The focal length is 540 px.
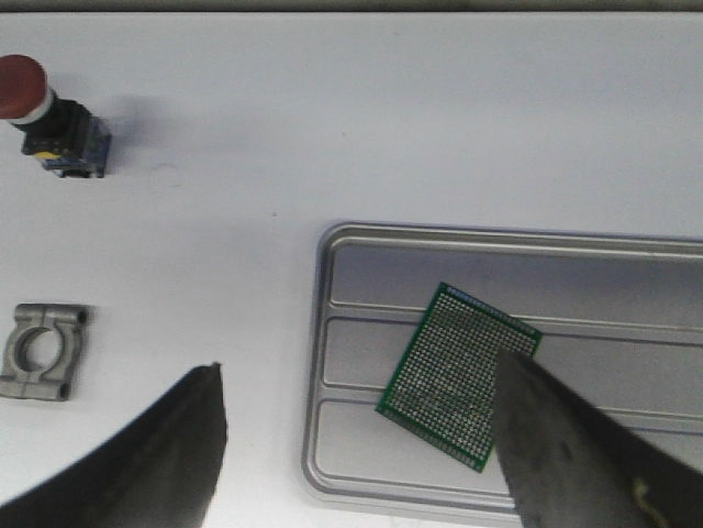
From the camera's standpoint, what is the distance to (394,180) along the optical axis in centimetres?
33.1

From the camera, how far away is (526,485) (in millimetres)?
100

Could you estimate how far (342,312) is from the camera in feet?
0.991

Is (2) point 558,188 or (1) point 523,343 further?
(2) point 558,188

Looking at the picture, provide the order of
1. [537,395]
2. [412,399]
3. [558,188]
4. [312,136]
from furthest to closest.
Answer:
[312,136]
[558,188]
[412,399]
[537,395]

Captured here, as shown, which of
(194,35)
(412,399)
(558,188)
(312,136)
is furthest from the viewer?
(194,35)

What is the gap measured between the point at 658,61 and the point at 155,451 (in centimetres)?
37.6

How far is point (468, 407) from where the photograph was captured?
11.05 inches

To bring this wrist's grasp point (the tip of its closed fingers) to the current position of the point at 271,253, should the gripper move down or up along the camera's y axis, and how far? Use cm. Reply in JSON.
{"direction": "up", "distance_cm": 3.1}

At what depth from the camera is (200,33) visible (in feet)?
1.249

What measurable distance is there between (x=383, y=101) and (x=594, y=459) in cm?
30.4

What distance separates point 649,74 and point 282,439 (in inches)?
12.31

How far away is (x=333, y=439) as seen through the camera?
0.280 m

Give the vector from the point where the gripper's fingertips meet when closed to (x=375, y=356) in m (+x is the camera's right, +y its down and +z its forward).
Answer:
(0.010, 0.025, 0.176)

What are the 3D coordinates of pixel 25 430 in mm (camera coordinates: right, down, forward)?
(-179, 96, 294)

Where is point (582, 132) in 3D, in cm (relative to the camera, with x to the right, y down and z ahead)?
(13.9, -7.3, 33.2)

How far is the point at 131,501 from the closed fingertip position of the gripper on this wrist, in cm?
5.4

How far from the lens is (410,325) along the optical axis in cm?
29.8

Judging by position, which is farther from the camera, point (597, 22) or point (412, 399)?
point (597, 22)

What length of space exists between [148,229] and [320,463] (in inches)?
6.79

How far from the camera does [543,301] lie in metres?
0.297

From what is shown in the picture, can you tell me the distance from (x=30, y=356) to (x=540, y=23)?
1.233 ft

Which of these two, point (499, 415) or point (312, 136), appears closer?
point (499, 415)

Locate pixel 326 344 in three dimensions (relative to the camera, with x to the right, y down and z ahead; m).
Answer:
(-0.016, 0.051, 0.297)

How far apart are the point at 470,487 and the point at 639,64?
277 millimetres

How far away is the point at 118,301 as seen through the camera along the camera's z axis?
31.6cm

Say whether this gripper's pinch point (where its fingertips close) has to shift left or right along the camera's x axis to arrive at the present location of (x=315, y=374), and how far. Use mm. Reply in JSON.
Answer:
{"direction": "left", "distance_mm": 22}
